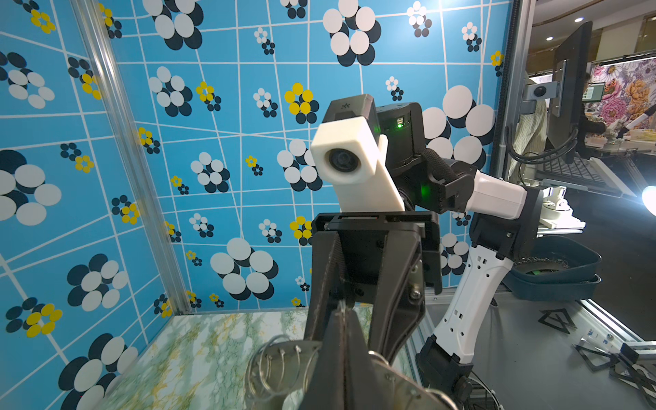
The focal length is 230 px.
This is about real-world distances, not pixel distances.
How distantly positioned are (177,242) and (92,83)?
0.437 meters

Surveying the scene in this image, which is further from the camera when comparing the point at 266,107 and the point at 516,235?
the point at 266,107

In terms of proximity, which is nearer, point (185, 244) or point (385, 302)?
point (385, 302)

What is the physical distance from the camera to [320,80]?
58.7cm

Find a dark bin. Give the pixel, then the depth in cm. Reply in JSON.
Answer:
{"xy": [554, 277], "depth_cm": 66.4}

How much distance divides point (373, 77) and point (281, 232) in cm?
49.8

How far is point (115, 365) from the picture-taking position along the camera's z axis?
1.899 ft

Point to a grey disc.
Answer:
(301, 354)

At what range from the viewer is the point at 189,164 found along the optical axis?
651 mm

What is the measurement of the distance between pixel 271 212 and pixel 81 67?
52.9 centimetres

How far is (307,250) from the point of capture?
74.1 cm

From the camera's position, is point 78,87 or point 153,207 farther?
point 153,207

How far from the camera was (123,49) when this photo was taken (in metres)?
0.563

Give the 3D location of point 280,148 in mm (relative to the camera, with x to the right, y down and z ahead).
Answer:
(-172, -110, 640)

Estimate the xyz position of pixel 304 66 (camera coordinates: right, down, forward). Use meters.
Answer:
(-0.096, -0.292, 0.577)

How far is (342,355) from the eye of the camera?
0.069 meters

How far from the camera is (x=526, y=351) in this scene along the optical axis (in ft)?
1.856

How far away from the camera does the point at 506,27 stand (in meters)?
0.560

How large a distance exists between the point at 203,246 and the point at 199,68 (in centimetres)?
48.9
